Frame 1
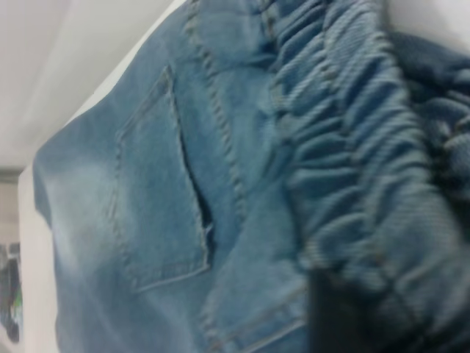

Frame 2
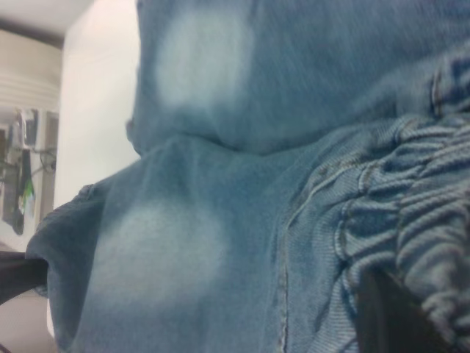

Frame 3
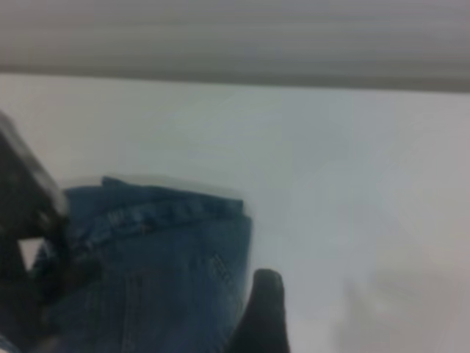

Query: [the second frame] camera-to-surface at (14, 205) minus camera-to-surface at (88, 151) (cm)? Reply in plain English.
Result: It's 123.2 cm farther away.
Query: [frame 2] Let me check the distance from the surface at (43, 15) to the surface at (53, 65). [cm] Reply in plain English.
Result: The distance is about 11.5 cm.
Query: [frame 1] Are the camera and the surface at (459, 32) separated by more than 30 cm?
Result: nope
